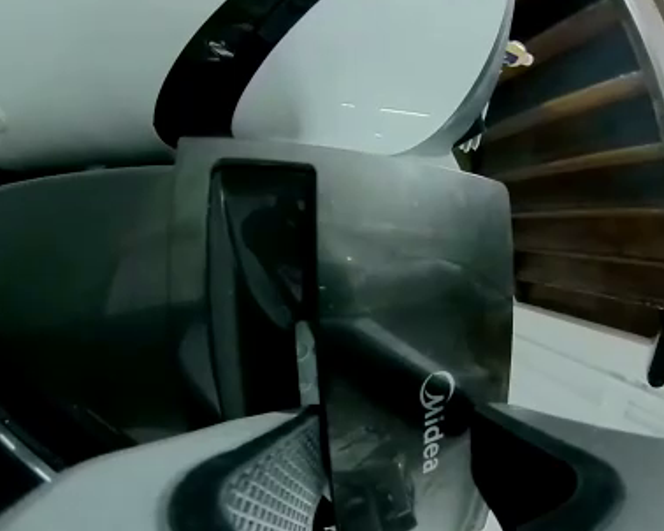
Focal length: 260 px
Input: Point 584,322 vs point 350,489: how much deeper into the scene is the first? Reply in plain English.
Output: Roughly 109.0 cm.
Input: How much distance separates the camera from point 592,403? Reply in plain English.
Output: 112.4 cm, roughly.
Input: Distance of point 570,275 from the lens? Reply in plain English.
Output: Looks like 123.1 cm.
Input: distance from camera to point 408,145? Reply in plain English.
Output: That's 42.4 cm.
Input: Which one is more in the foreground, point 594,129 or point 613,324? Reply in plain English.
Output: Point 594,129 is closer to the camera.
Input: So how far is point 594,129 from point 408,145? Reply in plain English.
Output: That's roughly 105.8 cm.
